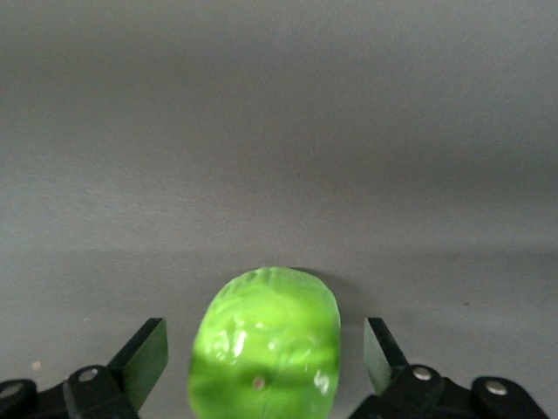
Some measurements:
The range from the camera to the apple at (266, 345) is 11.9 centimeters.
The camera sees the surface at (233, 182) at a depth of 19.2 centimeters.
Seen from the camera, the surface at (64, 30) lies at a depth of 20.3 centimeters.
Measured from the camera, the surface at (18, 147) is 20.0 centimeters away.
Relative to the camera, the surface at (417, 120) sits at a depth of 18.8 centimeters.
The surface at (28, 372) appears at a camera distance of 19.3 centimeters.
